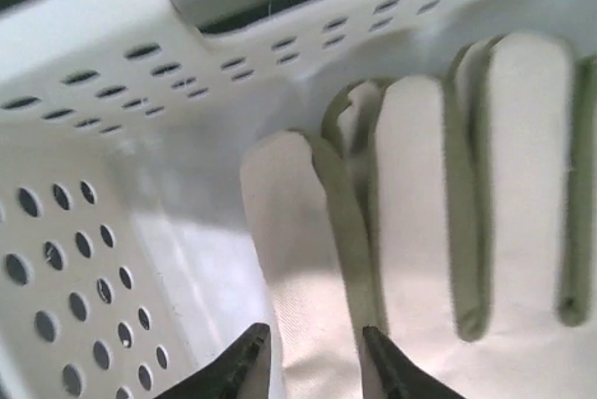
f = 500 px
Where, right or left, would the glove be in a top-bottom flipped copy of the picture?
=> right
Gust hitting the glove on its centre-facing side: would it move right or left in the photo?
=> right
